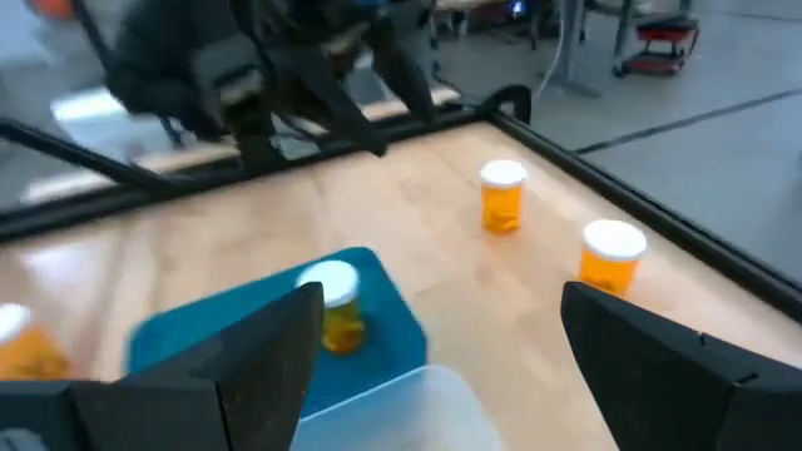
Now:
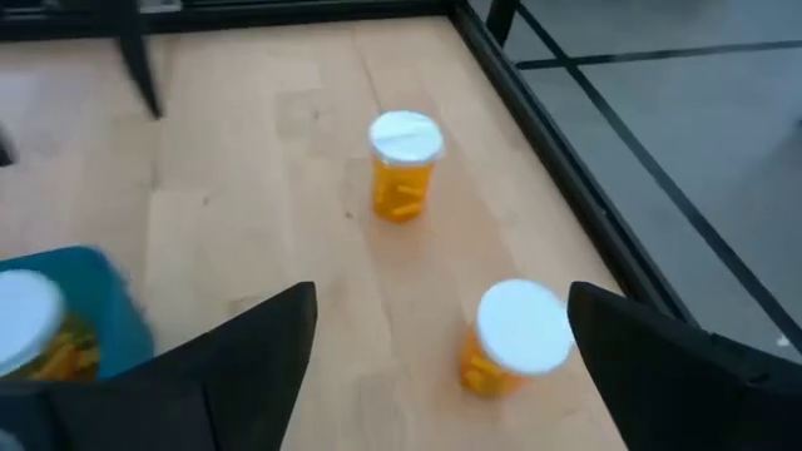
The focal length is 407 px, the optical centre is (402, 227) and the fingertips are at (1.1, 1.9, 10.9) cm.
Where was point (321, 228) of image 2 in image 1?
[457, 245]
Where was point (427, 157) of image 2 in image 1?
[520, 179]
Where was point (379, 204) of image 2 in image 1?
[490, 225]
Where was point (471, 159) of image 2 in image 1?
[542, 196]
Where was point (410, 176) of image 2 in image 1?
[507, 199]
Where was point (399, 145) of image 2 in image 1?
[499, 176]
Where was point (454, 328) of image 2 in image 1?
[566, 278]
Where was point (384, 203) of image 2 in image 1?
[493, 223]
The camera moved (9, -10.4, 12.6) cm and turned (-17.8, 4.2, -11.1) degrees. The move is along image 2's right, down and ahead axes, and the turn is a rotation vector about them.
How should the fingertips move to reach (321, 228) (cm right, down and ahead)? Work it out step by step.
Same point in image 1: (457, 245)
Lens distortion: small
Without the rotation = (457, 245) rotated by (17.8, -4.2, 11.1) degrees = (436, 125)
Disparity in x = 436 − 321 = 115 px
Pixels from centre = 436 − 402 = 34 px
Depth = (focal length × move right − pixels from centre × move ahead) ÷ disparity = (407 × 9 − 34 × 12.6) ÷ 115 = (3663 − 428.4) ÷ 115 = 3234.6 ÷ 115 = 28.1 cm
Right of the camera = (x − centre x) × depth ÷ focal length = (321 − 402) × 28.1 ÷ 407 = -5.6 cm
Down from the camera = (y − centre y) × depth ÷ focal length = (228 − 227) × 28.1 ÷ 407 = 0.1 cm
From the fingertips = (right, down, depth) − fingertips = (-5.6, 0.1, 28.1) − (1.1, 1.9, 10.9) = (-6.7, -1.8, 17.2) cm
Would closing now pinch that exact spot? no
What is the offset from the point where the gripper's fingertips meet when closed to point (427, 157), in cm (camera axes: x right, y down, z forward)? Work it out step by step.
Same point in image 1: (520, 179)
Lens distortion: small
Without the rotation = (520, 179) rotated by (17.8, -4.2, 11.1) degrees = (516, 68)
Disparity in x = 516 − 427 = 89 px
Pixels from centre = 516 − 402 = 114 px
Depth = (focal length × move right − pixels from centre × move ahead) ÷ disparity = (407 × 9 − 114 × 12.6) ÷ 89 = (3663 − 1436.4) ÷ 89 = 2226.6 ÷ 89 = 25.0 cm
Right of the camera = (x − centre x) × depth ÷ focal length = (427 − 402) × 25.0 ÷ 407 = 1.5 cm
Down from the camera = (y − centre y) × depth ÷ focal length = (157 − 227) × 25.0 ÷ 407 = -4.3 cm
From the fingertips = (right, down, depth) − fingertips = (1.5, -4.3, 25.0) − (1.1, 1.9, 10.9) = (0.4, -6.2, 14.1) cm
Would closing now pinch that exact spot? no
